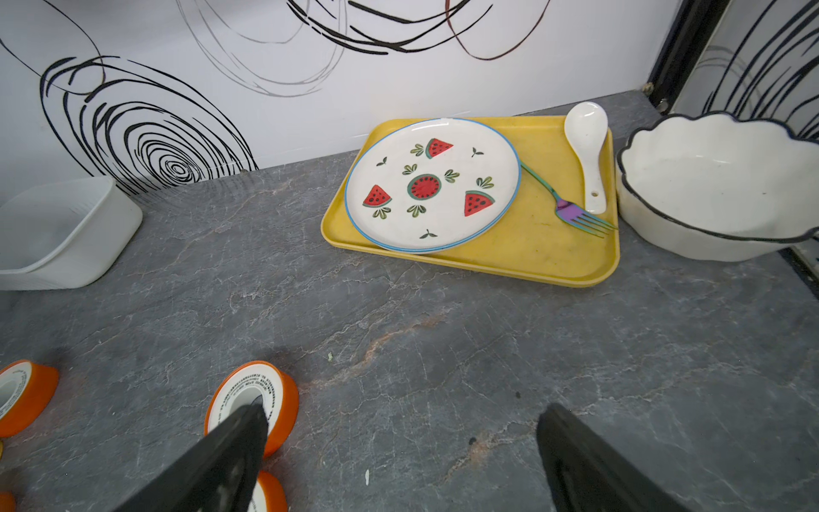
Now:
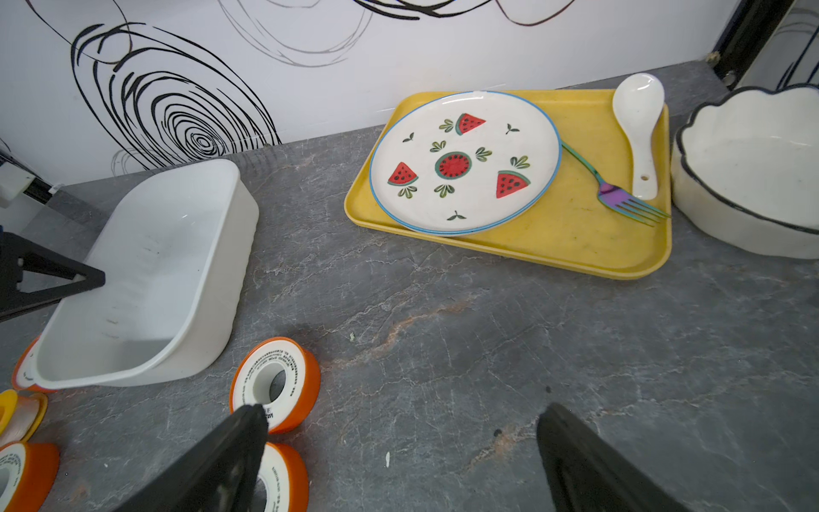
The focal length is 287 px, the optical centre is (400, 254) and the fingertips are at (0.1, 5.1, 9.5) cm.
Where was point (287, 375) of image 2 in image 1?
[264, 399]
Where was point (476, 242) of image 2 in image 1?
[447, 258]
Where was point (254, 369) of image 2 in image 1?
[230, 395]
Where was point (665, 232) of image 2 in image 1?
[614, 242]
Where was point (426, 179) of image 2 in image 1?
[399, 200]
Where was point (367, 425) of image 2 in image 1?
[346, 444]
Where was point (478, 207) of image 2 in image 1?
[448, 225]
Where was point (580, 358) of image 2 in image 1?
[546, 363]
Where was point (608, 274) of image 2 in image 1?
[568, 283]
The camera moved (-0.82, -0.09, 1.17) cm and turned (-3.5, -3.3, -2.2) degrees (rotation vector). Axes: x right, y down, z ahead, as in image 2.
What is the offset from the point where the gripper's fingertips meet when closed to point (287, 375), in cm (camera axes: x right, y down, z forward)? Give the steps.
In image 1: (264, 399)
Lens distortion: small
Corrected for the turn = (264, 399) rotated by (3.5, 3.3, 2.2) degrees = (282, 370)
Shift in x = 282 - 287 = -5 px, too small to triangulate
Estimated depth: about 24.1 cm
Right of the camera: about -9.5 cm
Down from the camera: about 9.4 cm
From the fingertips = (right, down, depth) - fingertips = (-9.5, 9.4, 24.1) - (0.1, 5.1, 9.5) = (-9.6, 4.3, 14.6) cm
Would closing now pinch that exact spot? no
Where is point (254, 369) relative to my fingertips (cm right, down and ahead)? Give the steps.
In image 1: (230, 395)
Lens distortion: small
Corrected for the turn = (230, 395) rotated by (3.5, 3.3, 2.2) degrees = (251, 364)
Shift in y = 364 - 369 = -5 px, too small to triangulate
Estimated depth: about 25.0 cm
Right of the camera: about -12.8 cm
Down from the camera: about 9.3 cm
From the fingertips = (right, down, depth) - fingertips = (-12.8, 9.3, 25.0) - (0.1, 5.1, 9.5) = (-12.9, 4.2, 15.5) cm
Would closing now pinch that exact spot? no
